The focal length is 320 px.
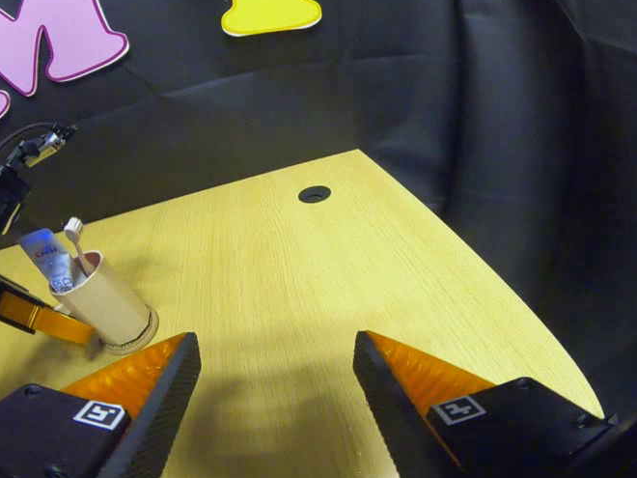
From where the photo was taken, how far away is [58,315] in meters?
0.217

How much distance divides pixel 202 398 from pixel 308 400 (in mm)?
94

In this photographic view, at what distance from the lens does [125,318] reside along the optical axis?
0.274 m

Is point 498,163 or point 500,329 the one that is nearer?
point 500,329

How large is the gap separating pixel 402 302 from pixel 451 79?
478mm

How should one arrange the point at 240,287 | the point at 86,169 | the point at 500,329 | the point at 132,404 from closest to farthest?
the point at 132,404 → the point at 500,329 → the point at 240,287 → the point at 86,169

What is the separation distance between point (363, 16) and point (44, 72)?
551mm

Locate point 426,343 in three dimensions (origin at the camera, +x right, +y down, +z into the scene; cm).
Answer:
(9.8, 10.5, 25.2)

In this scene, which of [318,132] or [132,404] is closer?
[132,404]

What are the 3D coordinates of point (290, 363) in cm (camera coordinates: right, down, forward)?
(-2.0, 12.7, 25.9)

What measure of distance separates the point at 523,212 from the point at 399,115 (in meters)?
0.333

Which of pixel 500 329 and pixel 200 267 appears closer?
pixel 500 329

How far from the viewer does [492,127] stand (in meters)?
0.473

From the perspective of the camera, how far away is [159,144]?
47.2 cm

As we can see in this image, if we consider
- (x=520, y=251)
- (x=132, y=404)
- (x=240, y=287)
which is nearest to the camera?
(x=132, y=404)

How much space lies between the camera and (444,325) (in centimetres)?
26.2

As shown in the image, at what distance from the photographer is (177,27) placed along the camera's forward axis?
0.328 metres

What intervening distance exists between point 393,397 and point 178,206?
551mm

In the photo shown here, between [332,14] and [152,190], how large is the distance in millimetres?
502

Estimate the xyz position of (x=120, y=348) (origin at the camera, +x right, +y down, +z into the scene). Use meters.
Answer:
(-0.210, 0.147, 0.276)

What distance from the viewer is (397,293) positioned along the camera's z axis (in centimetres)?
30.6

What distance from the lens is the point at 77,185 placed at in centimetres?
47.0

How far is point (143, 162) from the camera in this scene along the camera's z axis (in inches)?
19.18
